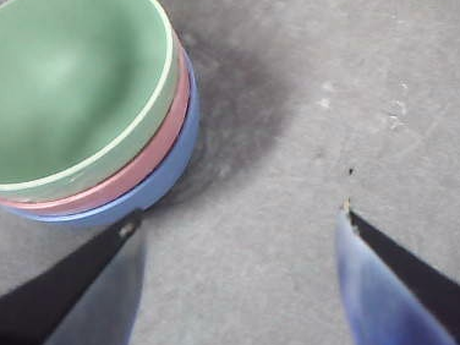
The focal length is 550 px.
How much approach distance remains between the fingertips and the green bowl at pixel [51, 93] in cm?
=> 27.6
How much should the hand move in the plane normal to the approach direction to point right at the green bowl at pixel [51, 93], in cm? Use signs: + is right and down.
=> -13.8, 5.8
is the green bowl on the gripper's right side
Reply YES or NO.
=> NO.
